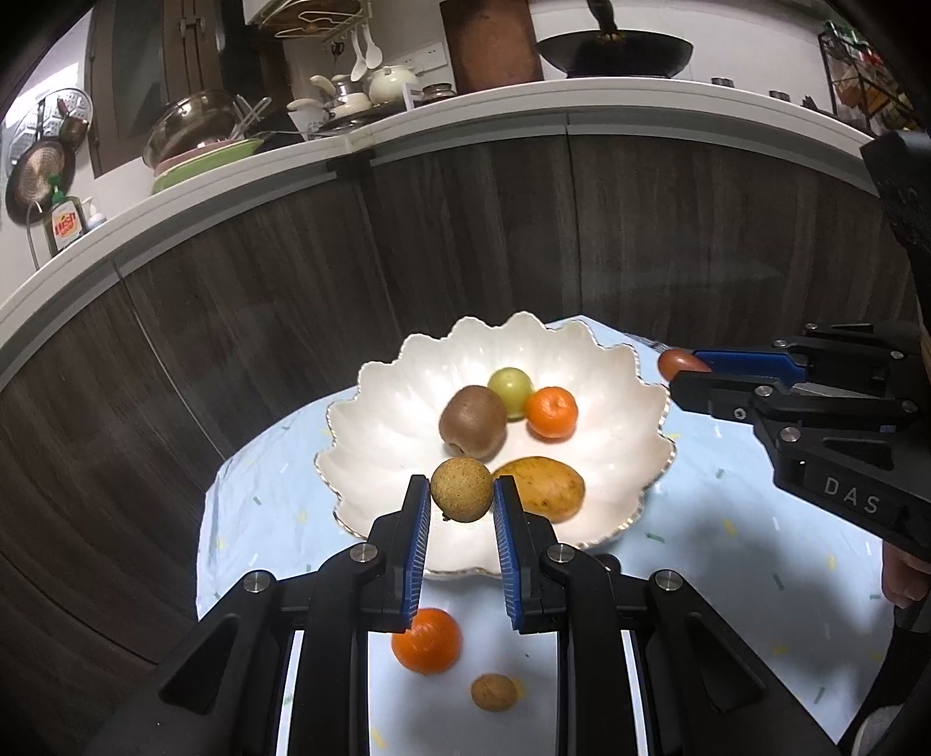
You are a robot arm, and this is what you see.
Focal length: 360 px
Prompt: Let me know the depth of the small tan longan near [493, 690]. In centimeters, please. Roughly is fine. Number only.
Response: 15

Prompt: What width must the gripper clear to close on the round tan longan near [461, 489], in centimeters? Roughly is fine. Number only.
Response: 2

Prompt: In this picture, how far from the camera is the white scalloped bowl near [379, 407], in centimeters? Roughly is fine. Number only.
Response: 34

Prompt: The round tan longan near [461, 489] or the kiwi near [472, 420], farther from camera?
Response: kiwi

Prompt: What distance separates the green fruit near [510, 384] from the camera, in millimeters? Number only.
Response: 329

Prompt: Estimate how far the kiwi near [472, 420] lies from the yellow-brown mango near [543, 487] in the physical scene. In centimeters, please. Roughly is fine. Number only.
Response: 8

